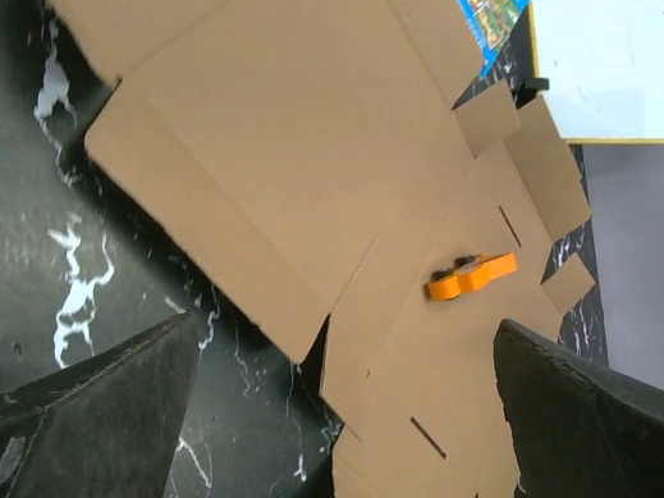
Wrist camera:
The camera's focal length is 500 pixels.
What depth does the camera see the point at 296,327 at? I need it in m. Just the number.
0.290

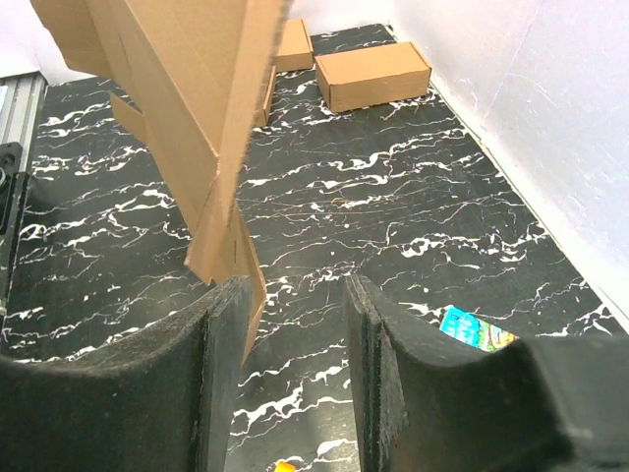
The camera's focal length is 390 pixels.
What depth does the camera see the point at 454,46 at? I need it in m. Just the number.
0.659

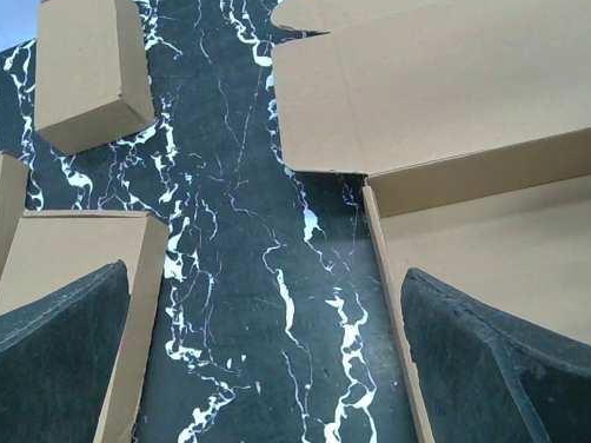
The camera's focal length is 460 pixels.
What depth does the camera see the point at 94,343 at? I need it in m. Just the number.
0.118

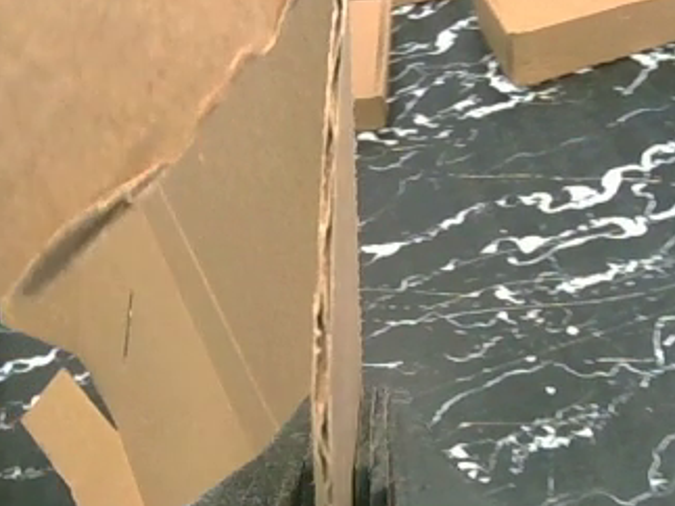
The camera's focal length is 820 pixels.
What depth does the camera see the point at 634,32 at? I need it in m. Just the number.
0.687

